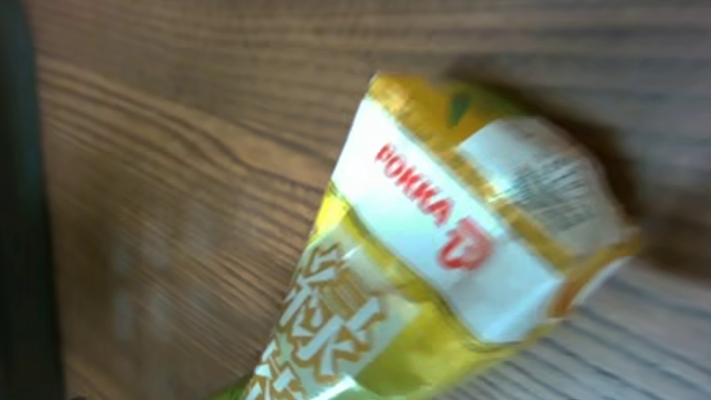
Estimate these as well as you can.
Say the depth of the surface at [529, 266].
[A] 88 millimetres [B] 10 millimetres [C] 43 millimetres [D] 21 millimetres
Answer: [A] 88 millimetres
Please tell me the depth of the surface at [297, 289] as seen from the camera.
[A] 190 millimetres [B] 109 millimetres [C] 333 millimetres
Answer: [B] 109 millimetres
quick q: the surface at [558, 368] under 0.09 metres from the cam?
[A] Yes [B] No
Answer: [B] No
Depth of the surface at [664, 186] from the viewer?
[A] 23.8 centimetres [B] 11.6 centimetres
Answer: [B] 11.6 centimetres
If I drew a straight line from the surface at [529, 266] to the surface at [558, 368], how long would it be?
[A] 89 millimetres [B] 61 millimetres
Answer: [B] 61 millimetres
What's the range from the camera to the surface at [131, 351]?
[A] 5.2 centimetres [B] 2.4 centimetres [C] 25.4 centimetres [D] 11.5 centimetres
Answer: [C] 25.4 centimetres
